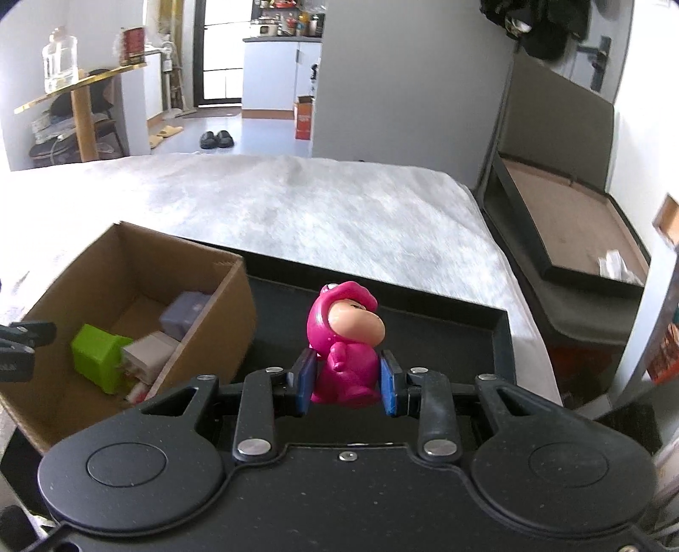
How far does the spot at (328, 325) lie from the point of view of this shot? 13.2 cm
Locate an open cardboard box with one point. (212, 323)
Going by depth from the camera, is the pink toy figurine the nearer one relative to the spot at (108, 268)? yep
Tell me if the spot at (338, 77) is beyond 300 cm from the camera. nope
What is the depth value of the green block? 18.0 cm
